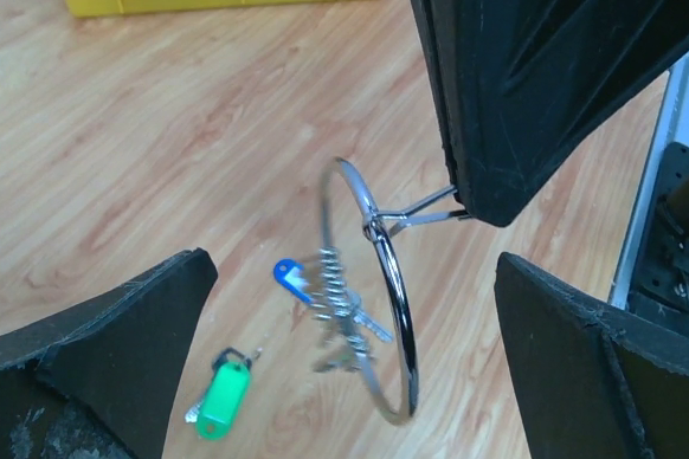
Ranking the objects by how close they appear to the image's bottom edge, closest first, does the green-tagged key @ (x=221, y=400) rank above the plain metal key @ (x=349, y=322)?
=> Yes
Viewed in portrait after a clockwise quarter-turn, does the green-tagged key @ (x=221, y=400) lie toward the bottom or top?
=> Top
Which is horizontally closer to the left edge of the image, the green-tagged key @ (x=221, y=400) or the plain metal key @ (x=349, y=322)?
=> The green-tagged key
